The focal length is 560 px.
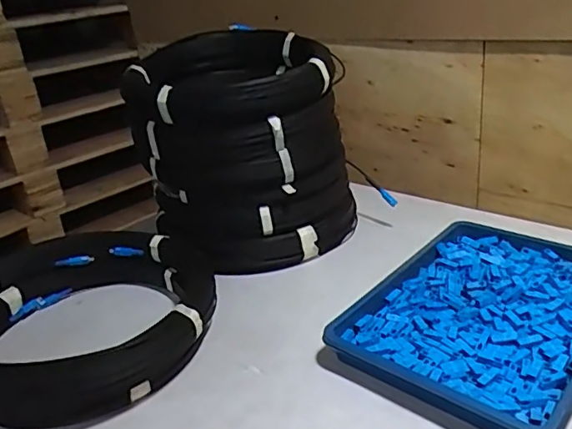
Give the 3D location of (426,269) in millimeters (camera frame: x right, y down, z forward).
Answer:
(175, 68, 698)

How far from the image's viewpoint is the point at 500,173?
3.162 ft

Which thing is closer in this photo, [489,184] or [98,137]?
[489,184]

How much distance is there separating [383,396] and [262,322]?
184 millimetres

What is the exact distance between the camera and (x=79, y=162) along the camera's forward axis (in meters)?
1.47

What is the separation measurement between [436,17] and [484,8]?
9.4 cm

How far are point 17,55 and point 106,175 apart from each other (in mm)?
401

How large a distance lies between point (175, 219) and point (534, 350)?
1.575 ft

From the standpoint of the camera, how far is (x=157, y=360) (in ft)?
1.84

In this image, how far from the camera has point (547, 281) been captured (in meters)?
0.64

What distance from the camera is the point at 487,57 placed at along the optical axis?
891 mm

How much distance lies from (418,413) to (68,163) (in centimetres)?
118.1

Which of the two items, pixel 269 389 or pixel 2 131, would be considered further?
pixel 2 131

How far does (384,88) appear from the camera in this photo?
3.397ft

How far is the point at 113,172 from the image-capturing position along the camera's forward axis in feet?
5.18

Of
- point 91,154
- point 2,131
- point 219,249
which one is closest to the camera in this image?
point 219,249

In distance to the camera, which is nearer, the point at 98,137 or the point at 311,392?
the point at 311,392

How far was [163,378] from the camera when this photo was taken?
1.910 ft

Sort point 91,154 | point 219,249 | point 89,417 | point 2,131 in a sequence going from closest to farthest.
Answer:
point 89,417 → point 219,249 → point 2,131 → point 91,154

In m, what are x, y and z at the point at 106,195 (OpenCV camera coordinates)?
(-0.492, -0.051, 1.532)

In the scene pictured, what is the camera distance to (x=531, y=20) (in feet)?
2.86

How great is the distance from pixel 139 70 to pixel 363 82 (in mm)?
449

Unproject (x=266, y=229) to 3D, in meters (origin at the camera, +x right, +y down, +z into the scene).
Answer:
(-0.027, 0.020, 0.763)
